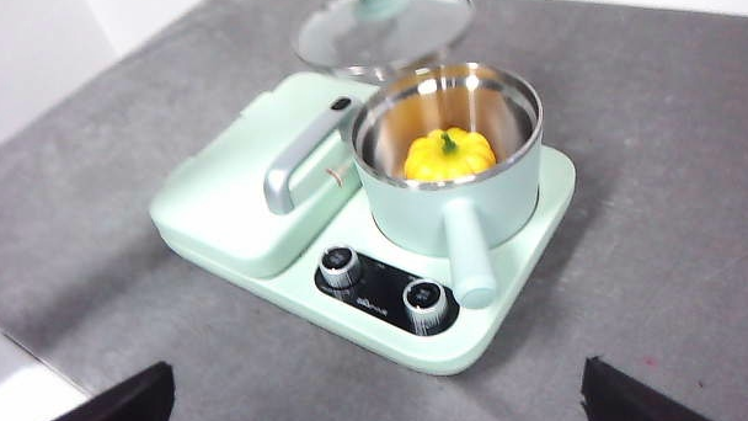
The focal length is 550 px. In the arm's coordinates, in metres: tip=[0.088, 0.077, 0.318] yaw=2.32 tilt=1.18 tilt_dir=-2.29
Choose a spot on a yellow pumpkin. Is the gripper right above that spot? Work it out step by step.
Yellow pumpkin: at (448, 155)
Where the gripper would land: below the image
Gap right in the image ≈ 0.017 m
Gap up in the image ≈ 0.327 m
Image right, in the arm's axes = (cos(yaw), sin(yaw)) = (cos(2.32), sin(2.32)) = (-0.681, 0.732)
Image up, in the arm's axes = (-sin(yaw), cos(yaw)) = (-0.732, -0.681)
Move = gap right × image right + gap up × image up = 0.017 × (-0.681, 0.732) + 0.327 × (-0.732, -0.681) = (-0.251, -0.210) m
Target = tip + move = (0.088, 0.077) + (-0.251, -0.210) = (-0.163, -0.133) m
Length of the move = √((-0.251)² + (-0.210)²) = 0.327 m
Lined up (within 0.02 m)? 0.327 ≥ 0.02, so no
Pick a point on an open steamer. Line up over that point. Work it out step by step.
Open steamer: at (466, 198)
Where the gripper would land: below the image
Gap right in the image ≈ 0.026 m
Gap up in the image ≈ 0.258 m
Image right, in the arm's axes = (cos(yaw), sin(yaw)) = (cos(2.32), sin(2.32)) = (-0.681, 0.732)
Image up, in the arm's axes = (-sin(yaw), cos(yaw)) = (-0.732, -0.681)
Move = gap right × image right + gap up × image up = 0.026 × (-0.681, 0.732) + 0.258 × (-0.732, -0.681) = (-0.207, -0.157) m
Target = tip + move = (0.088, 0.077) + (-0.207, -0.157) = (-0.119, -0.080) m
Length of the move = √((-0.207)² + (-0.157)²) = 0.260 m
Lined up before the move (within 0.02 m)? 0.260 ≥ 0.02, so no
